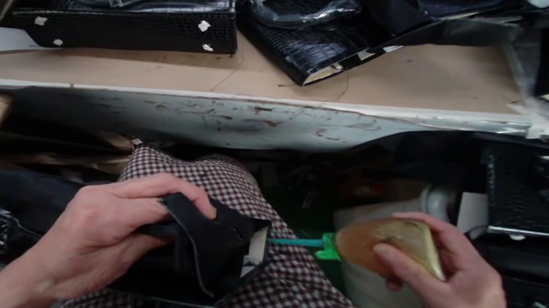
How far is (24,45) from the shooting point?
0.878 feet

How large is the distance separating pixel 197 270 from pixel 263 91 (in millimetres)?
247

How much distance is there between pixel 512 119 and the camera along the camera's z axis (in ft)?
1.202

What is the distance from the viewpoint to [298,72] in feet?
1.001

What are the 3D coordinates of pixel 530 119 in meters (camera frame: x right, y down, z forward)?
(0.274, -0.055, 0.369)

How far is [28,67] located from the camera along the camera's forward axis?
0.971 feet

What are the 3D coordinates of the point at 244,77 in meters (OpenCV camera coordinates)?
(-0.037, -0.126, 0.328)

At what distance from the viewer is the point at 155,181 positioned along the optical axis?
17.7 centimetres

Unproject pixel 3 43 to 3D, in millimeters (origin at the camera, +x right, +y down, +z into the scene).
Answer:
(-342, -185, 265)

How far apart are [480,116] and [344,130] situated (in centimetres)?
13.8

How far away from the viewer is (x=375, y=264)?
0.950 ft

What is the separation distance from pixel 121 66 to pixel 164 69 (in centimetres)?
5.9

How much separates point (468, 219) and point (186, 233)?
428 mm

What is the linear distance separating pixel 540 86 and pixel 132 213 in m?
0.442

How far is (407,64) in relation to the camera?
0.365 metres

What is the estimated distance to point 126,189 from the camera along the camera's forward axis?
16.9 centimetres

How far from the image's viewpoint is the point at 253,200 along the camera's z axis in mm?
433
